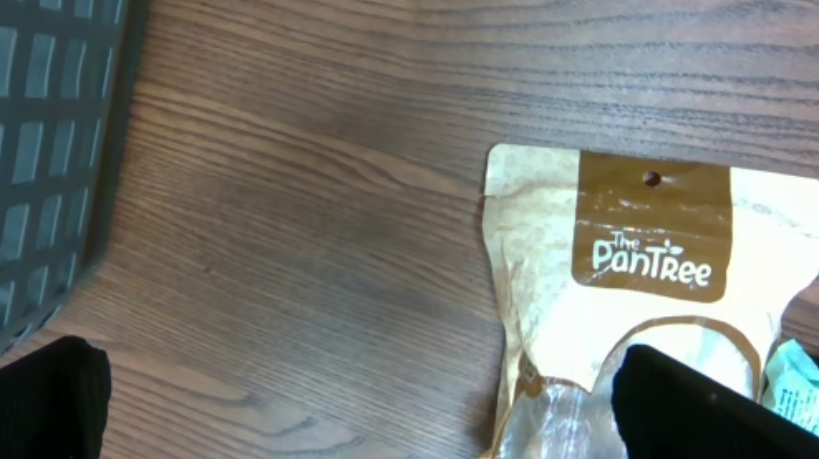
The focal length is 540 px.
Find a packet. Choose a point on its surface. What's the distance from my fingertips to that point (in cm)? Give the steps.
Where the fingertips would meet: pixel (350, 369), depth ≈ 9.5 cm
Packet: pixel (657, 252), depth ≈ 24.6 cm
Forward = object depth − fingertip depth = 24.6 − 9.5 = 15.1 cm
Right of the fingertips ≈ 13.9 cm
Down from the fingertips ≈ 0.0 cm
Straight-line distance = √(forward² + right² + down²) = √(15.1² + 13.9² + 0.0²) = 20.5 cm
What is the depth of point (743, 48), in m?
0.253
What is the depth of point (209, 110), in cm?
30.9
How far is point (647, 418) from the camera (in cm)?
8.5
